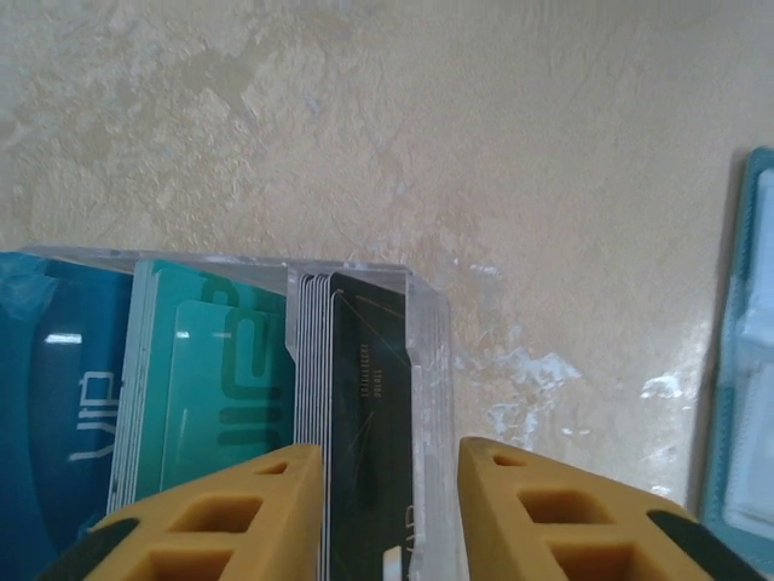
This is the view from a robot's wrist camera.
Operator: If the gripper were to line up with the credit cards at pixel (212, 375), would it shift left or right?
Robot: Left, I think.
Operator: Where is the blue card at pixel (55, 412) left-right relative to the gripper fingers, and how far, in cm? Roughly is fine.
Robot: Probably 8 centimeters left.
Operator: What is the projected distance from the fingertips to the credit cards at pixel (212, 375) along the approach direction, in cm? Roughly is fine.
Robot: About 3 centimeters along the axis.
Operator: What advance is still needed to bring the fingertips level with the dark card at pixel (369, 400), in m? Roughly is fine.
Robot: Roughly 0.03 meters.
